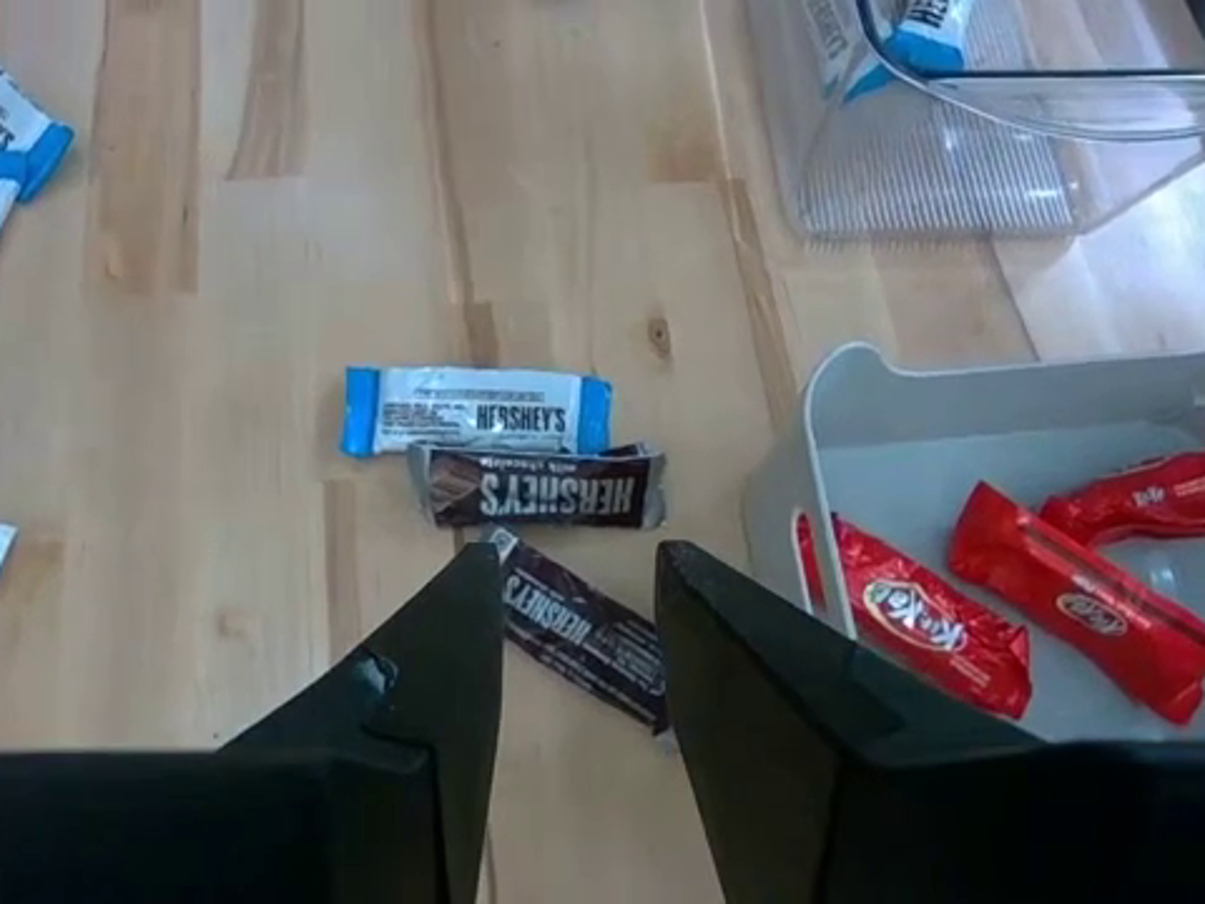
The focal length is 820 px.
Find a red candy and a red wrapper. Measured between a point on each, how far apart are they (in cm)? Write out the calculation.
Red candy: at (940, 631), depth ≈ 25.6 cm
Red wrapper: at (1090, 603), depth ≈ 25.4 cm
Gap in the image plane ≈ 4.8 cm
Depth gap = 25.6 - 25.4 = 0.2 cm
Distance = sqrt(gap in the image plane^2 + depth gap^2) = sqrt(4.8^2 + 0.2^2) = 4.8 cm
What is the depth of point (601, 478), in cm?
27.4
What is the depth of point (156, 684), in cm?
26.1
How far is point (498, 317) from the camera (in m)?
0.309
